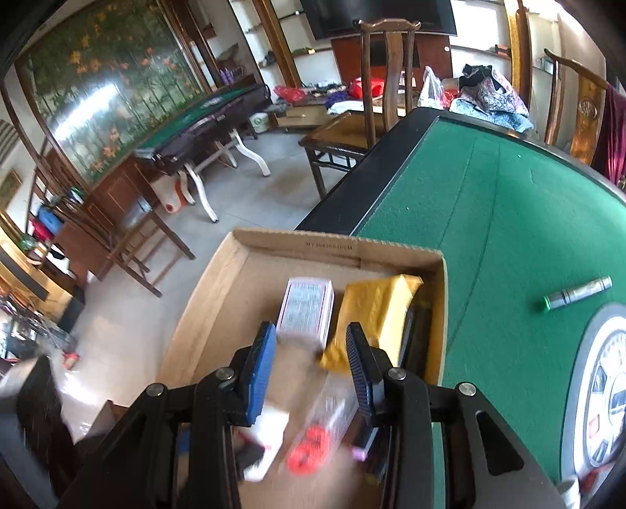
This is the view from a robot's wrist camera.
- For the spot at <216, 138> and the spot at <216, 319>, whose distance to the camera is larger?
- The spot at <216, 138>.
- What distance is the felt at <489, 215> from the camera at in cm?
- 22.2 centimeters.
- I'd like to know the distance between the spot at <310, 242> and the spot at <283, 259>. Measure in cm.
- 4.3 centimeters.
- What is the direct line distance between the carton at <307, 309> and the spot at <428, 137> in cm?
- 37.0 centimeters.
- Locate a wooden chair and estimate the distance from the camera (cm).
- <391, 85>, 67.8 centimeters
